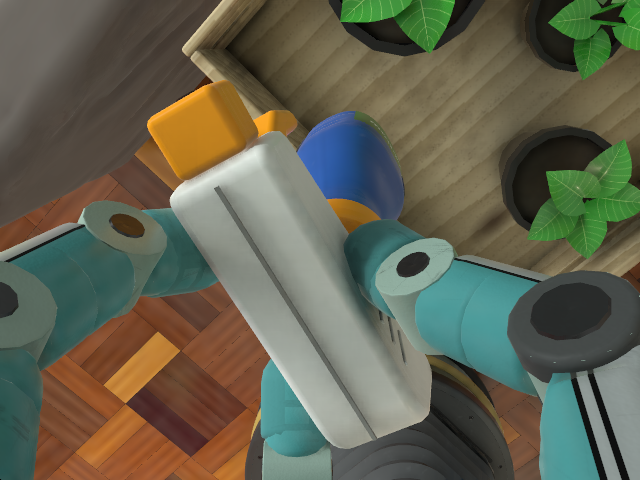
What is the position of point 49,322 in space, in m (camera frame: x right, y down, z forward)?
(-0.037, 0.011, 0.078)

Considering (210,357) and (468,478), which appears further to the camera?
(210,357)

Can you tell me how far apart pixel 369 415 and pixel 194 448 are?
4.829ft

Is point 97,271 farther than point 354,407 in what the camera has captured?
No

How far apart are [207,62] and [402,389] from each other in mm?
279

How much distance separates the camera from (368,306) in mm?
125

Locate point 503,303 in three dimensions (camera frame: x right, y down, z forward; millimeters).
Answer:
(28, 10, 87)

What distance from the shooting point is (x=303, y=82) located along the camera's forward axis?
429 mm

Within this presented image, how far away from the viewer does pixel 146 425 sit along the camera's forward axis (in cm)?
146.2

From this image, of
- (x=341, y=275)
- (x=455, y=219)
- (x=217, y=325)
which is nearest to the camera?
(x=341, y=275)

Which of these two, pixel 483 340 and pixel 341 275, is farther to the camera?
pixel 341 275

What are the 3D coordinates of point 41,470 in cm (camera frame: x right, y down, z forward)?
(-73.8, 61.1, 153.1)

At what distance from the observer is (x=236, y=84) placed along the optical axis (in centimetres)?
36.1

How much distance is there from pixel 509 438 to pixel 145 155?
107.8 centimetres

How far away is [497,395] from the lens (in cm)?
136.7

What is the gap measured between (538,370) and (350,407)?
0.06 m

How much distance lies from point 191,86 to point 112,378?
0.78 meters

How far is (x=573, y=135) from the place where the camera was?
1.202 ft

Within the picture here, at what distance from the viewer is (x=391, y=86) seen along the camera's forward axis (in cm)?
42.5

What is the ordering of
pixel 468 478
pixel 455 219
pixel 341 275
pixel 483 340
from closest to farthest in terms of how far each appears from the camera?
pixel 483 340 < pixel 341 275 < pixel 455 219 < pixel 468 478

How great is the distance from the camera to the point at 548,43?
360mm

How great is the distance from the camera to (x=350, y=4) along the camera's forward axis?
281 millimetres

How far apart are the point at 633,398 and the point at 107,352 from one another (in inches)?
57.83
